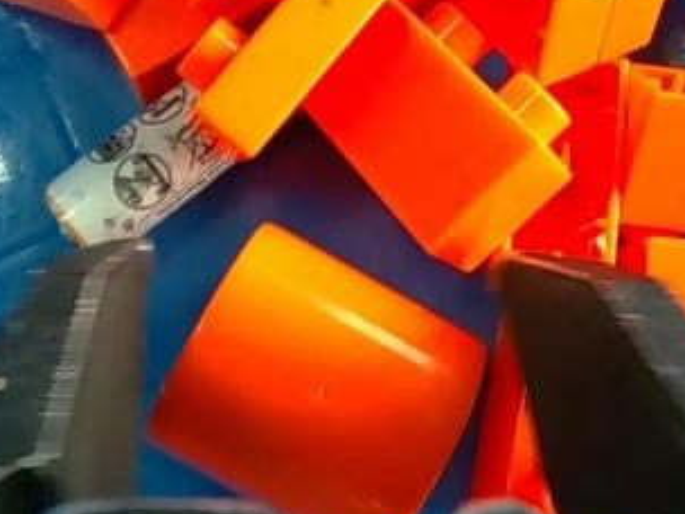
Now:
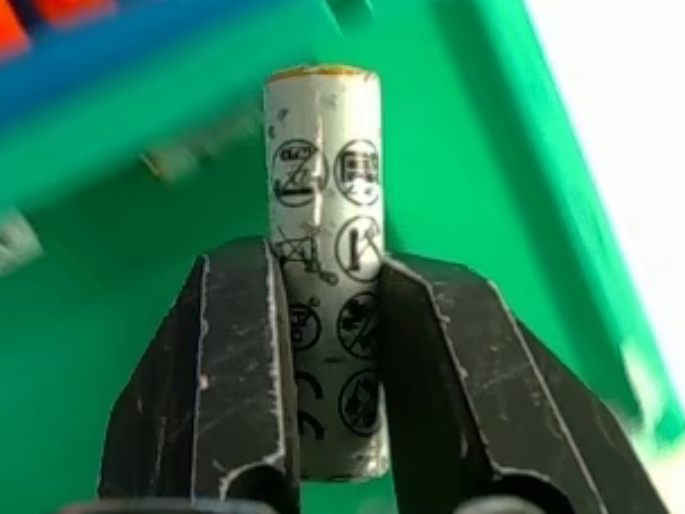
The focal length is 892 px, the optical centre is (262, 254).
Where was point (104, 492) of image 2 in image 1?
on the gripper
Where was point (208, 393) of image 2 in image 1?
on the gripper
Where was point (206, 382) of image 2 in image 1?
on the gripper
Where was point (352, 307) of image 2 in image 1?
moved
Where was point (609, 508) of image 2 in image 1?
on the gripper
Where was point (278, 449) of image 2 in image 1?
on the gripper
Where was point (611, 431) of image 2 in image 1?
on the gripper
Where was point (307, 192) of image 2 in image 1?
moved
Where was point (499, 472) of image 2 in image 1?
on the gripper
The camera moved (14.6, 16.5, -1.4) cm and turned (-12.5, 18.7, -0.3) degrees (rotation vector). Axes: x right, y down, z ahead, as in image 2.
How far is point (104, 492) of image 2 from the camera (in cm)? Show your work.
Match in image 1: it moves with the camera, so can't triangulate
Depth ~ 6.9 cm
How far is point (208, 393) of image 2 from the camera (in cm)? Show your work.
Match in image 1: it moves with the camera, so can't triangulate
Depth ~ 7.1 cm
